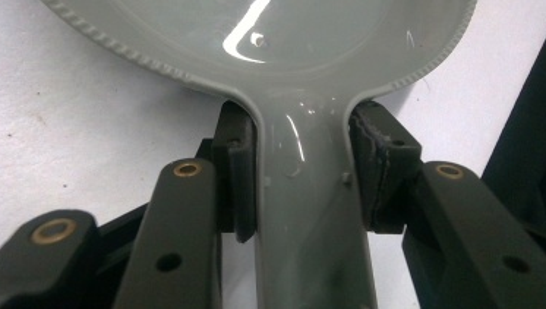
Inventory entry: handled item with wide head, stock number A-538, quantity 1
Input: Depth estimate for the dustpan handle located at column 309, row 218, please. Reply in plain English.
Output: Roughly 88 mm from the viewpoint.
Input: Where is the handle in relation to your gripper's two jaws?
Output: between them
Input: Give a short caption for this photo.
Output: Robot gripper holding a grey handled object
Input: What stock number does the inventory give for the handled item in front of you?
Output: The stock number is A-538.
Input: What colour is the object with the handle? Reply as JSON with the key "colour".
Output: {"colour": "grey"}
